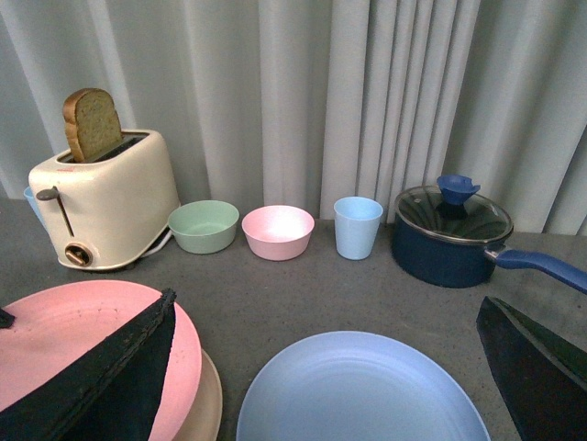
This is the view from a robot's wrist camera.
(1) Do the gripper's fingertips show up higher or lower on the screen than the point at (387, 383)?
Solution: higher
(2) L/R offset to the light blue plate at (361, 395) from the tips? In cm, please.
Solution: right 6.2 centimetres
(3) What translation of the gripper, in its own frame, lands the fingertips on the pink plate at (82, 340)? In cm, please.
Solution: left 24.4 centimetres, down 24.3 centimetres, forward 20.8 centimetres
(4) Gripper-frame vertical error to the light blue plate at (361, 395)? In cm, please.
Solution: down 27.2 centimetres
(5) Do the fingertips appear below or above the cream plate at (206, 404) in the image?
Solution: above
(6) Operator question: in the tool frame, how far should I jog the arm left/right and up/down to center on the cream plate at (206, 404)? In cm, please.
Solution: left 9.2 centimetres, down 25.4 centimetres
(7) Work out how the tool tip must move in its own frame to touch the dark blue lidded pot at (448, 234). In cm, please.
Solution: right 20.1 centimetres, down 18.9 centimetres, forward 34.6 centimetres
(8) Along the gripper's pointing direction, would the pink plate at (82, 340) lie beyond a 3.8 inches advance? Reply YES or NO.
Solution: YES
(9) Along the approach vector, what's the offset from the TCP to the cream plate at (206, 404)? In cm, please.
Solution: 14.0 centimetres
